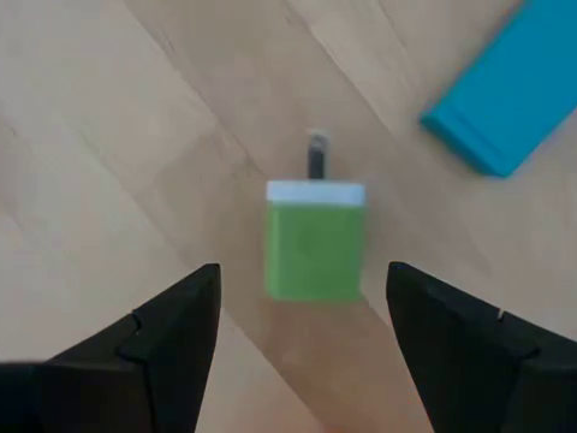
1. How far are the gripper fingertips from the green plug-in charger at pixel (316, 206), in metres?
Estimated at 0.024 m.
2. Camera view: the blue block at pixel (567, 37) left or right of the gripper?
Right for the blue block at pixel (567, 37).
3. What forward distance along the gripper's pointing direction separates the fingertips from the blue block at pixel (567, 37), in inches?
1.6 in forward.
